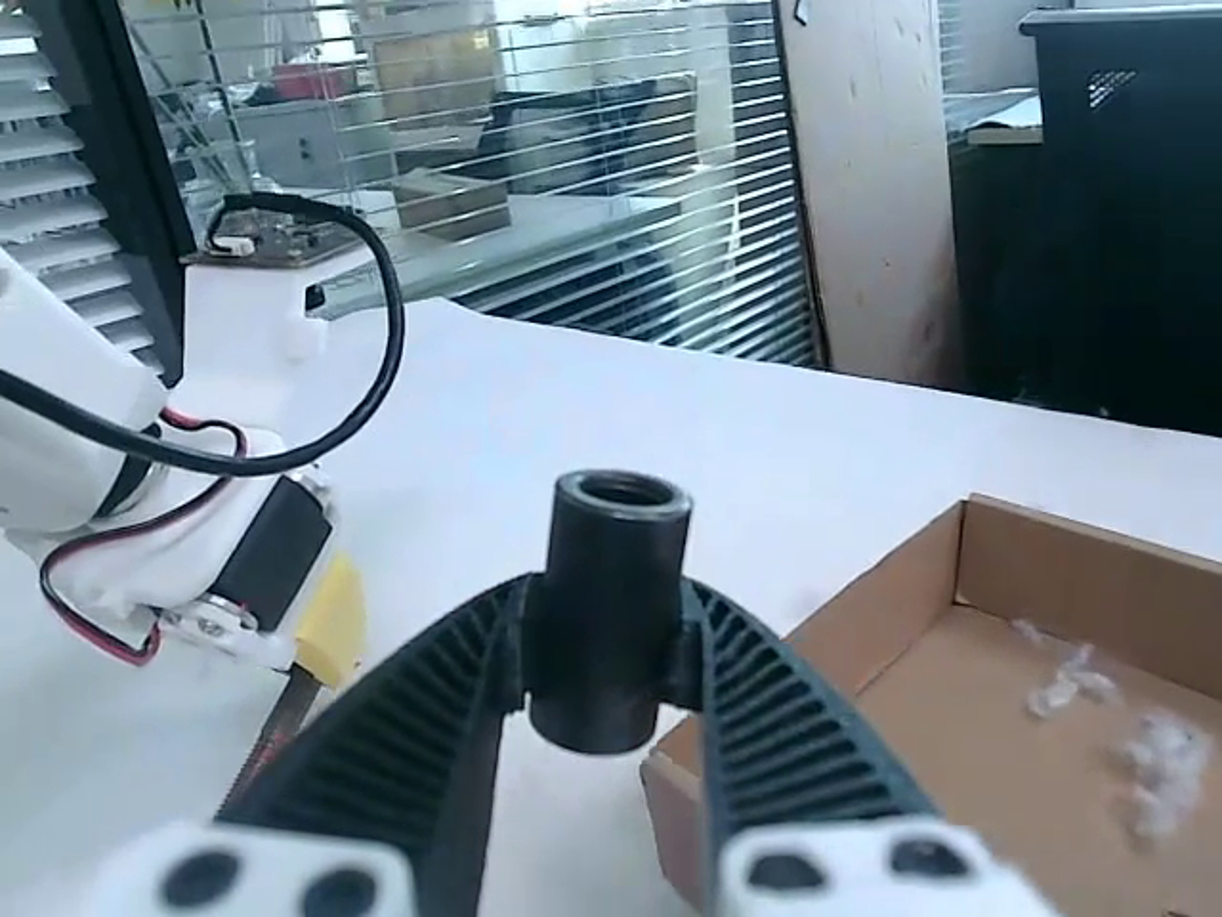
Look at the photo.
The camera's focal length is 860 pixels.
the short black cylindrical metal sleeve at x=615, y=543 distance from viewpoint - 10.4 centimeters
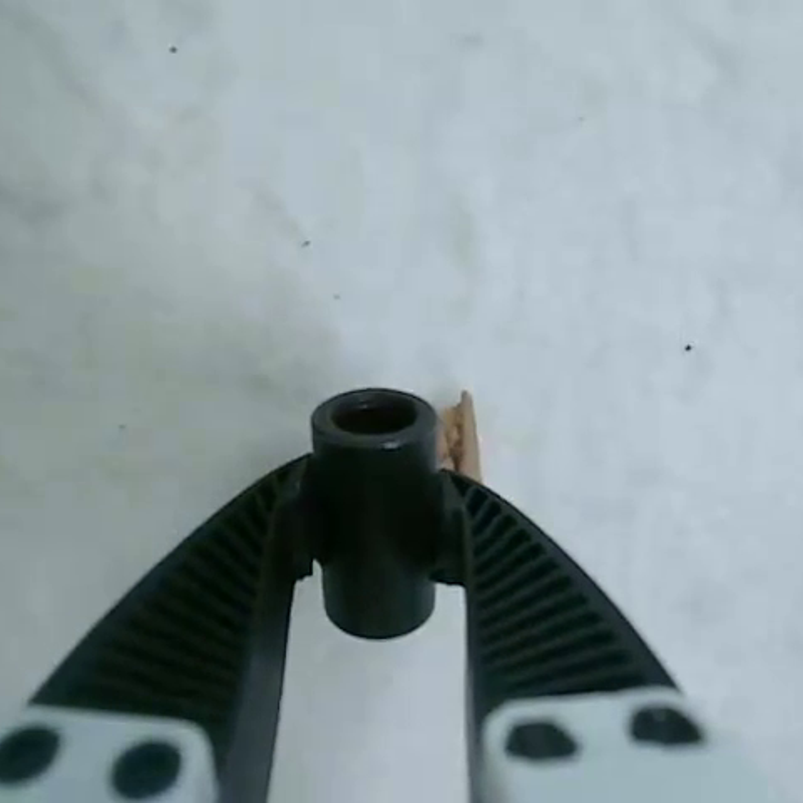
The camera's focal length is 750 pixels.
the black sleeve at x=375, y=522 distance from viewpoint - 11.5 centimeters
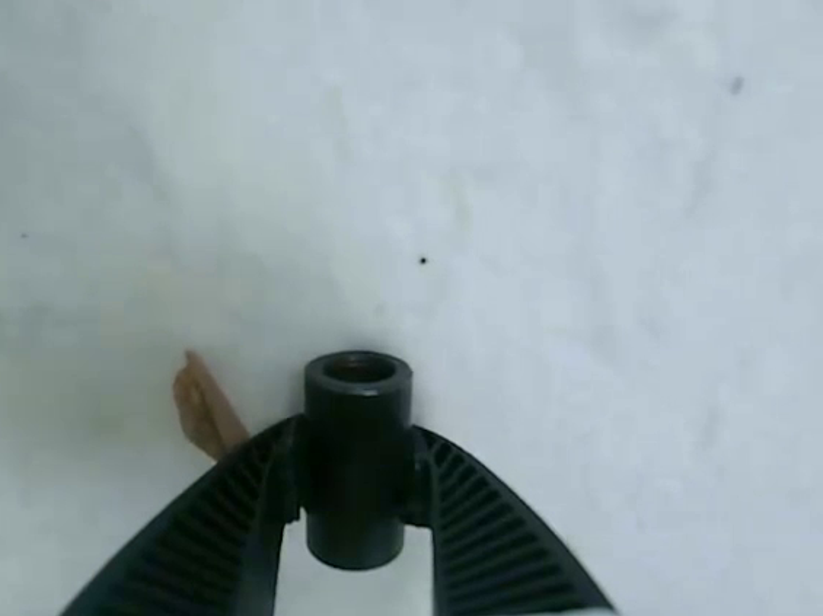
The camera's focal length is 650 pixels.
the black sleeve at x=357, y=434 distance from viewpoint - 10.5 centimeters
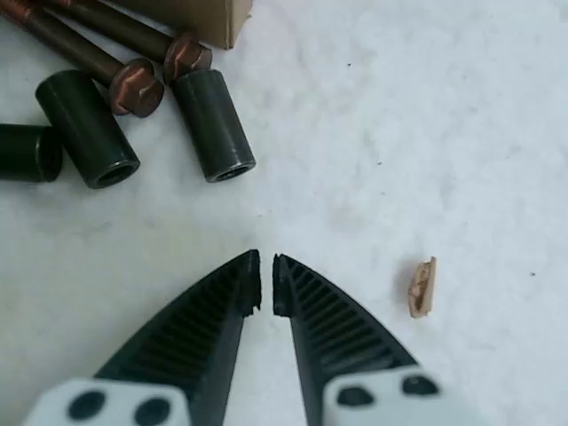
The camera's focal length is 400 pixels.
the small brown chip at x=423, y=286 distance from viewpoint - 13.9 centimeters
